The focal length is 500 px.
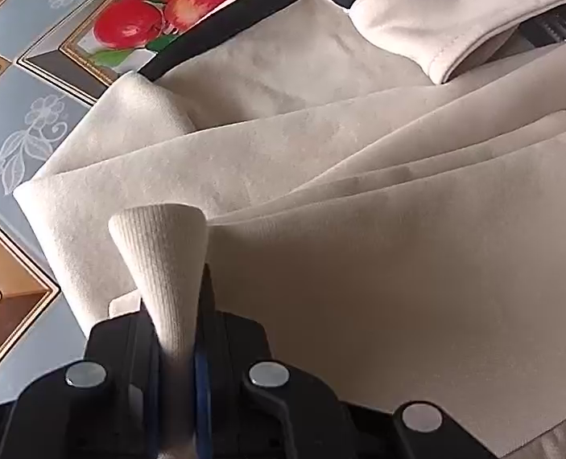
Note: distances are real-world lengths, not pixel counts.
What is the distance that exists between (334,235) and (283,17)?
12.2 centimetres

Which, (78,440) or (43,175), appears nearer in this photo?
(78,440)

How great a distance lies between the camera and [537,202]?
152 mm

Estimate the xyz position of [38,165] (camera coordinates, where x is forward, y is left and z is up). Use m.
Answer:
(0.210, 0.114, 0.029)

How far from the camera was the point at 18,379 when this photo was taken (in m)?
0.165

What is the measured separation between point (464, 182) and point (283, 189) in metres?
0.062

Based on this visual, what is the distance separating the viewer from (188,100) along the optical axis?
0.201 meters

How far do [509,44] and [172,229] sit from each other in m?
0.173

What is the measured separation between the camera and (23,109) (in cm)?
22.9

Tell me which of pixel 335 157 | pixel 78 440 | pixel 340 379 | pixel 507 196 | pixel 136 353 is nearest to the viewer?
pixel 78 440

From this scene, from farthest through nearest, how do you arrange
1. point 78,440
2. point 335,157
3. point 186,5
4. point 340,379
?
1. point 186,5
2. point 335,157
3. point 340,379
4. point 78,440

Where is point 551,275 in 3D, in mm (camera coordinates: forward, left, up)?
(142, -87, -17)

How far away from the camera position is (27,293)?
18.0cm

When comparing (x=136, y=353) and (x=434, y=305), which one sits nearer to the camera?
(x=136, y=353)

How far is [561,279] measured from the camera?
0.464 feet

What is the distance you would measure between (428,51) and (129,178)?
0.129 metres

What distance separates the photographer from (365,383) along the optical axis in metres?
0.132

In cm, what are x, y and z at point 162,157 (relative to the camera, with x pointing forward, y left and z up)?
(18.0, 4.5, 2.7)

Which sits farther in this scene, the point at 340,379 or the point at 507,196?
the point at 507,196

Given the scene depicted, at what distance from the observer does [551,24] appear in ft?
0.674

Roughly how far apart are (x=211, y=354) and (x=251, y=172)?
9.6 cm

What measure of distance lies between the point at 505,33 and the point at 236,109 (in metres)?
0.123

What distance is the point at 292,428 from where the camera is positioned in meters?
0.072
